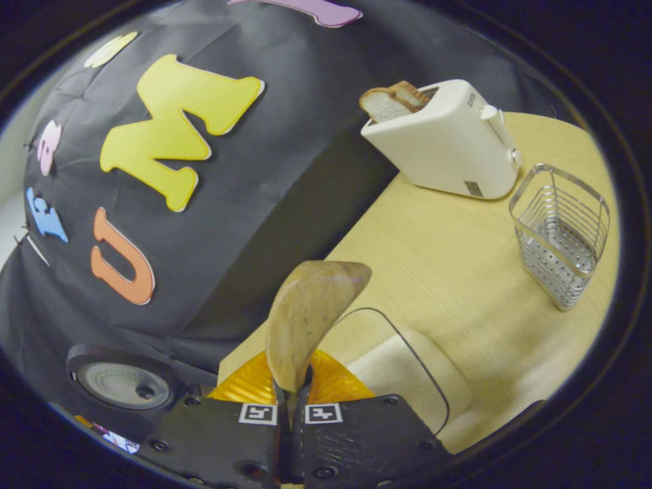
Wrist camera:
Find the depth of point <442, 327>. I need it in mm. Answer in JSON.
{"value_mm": 230}
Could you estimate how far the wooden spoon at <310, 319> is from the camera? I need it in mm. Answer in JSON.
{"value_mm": 85}
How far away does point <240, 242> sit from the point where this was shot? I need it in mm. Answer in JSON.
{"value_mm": 480}
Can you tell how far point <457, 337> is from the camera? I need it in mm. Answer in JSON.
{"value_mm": 205}
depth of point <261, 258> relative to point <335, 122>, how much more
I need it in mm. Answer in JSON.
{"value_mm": 154}
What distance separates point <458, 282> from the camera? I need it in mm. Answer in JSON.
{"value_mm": 250}
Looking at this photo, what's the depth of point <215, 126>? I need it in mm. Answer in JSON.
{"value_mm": 330}
